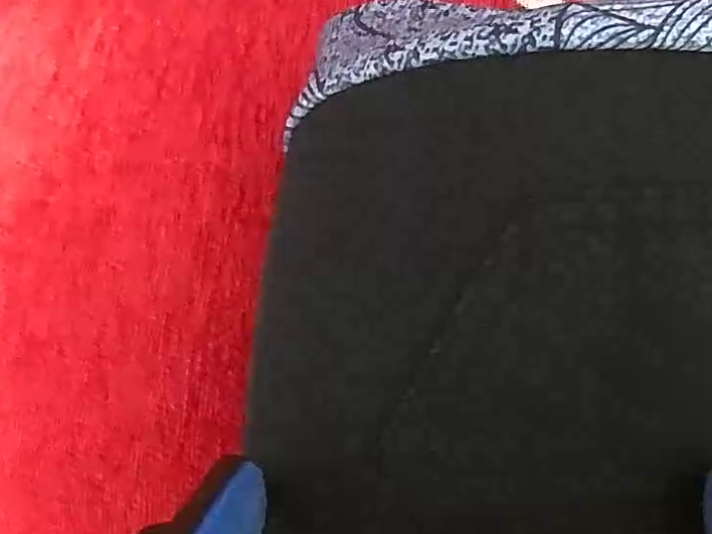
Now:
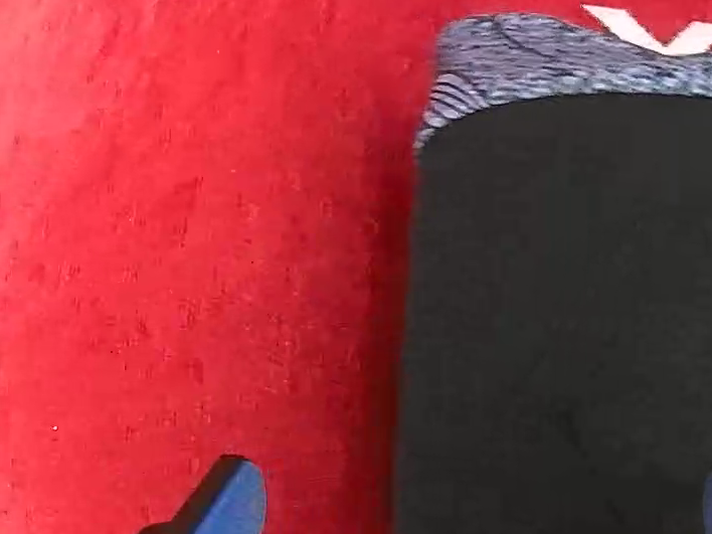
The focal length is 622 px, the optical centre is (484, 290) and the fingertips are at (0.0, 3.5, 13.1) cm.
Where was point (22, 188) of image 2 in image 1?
out of view
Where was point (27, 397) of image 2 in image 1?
out of view
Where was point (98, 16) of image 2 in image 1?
[45, 62]
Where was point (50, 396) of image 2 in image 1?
out of view
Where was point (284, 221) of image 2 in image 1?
[192, 242]
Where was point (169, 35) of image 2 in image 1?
[102, 73]
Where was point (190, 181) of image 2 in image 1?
[109, 207]
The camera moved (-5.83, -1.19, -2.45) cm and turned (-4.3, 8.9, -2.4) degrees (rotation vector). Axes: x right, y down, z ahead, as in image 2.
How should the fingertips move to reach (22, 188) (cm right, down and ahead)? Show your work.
Same point in image 1: out of view, so can't triangulate
Estimated depth ≈ 16.4 cm
Right of the camera ≈ -15.5 cm
Down from the camera ≈ -3.4 cm
From the fingertips = (right, down, depth) - fingertips = (-15.5, -3.4, 16.4) - (0.0, 3.5, 13.1) = (-15.5, -6.9, 3.3) cm
Between the fingers? no
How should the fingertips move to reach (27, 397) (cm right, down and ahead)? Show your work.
Same point in image 1: out of view, so can't triangulate
Estimated depth ≈ 15.3 cm
Right of the camera ≈ -14.2 cm
Down from the camera ≈ 3.3 cm
From the fingertips = (right, down, depth) - fingertips = (-14.2, 3.3, 15.3) - (0.0, 3.5, 13.1) = (-14.2, -0.2, 2.2) cm
Between the fingers? no
